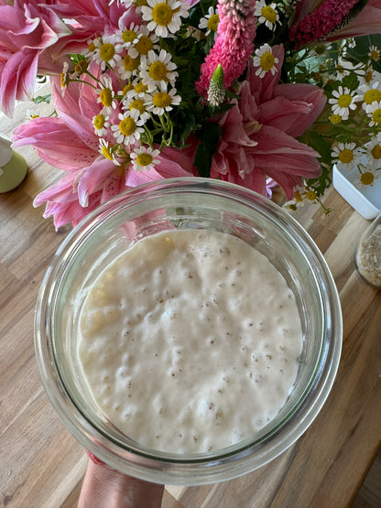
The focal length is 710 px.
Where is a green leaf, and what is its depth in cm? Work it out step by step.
Pixel: (206, 148)
Edges: (201, 176), (212, 124)
Span in the image = √((212 − 201)² + (176 − 124)²) = 53 px
Actual span ≈ 3.3 cm
Distance from the camera = focal length × actual span ÷ span in the image = 710 × 3.3 ÷ 53 = 44.2 cm
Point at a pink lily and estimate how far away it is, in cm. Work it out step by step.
Pixel: (85, 156)
Edges: (25, 124), (190, 175)
Span in the image = √((190 − 25)² + (175 − 124)²) = 173 px
Actual span ≈ 11.1 cm
Distance from the camera = focal length × actual span ÷ span in the image = 710 × 11.1 ÷ 173 = 45.6 cm
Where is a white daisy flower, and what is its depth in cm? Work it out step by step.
Pixel: (158, 70)
Edges: (146, 61), (175, 79)
Span in the image = √((175 − 146)² + (79 − 61)²) = 34 px
Actual span ≈ 2.0 cm
Distance from the camera = focal length × actual span ÷ span in the image = 710 × 2.0 ÷ 34 = 41.8 cm
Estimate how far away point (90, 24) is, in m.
0.413
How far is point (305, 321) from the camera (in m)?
0.472
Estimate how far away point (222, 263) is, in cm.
47.7
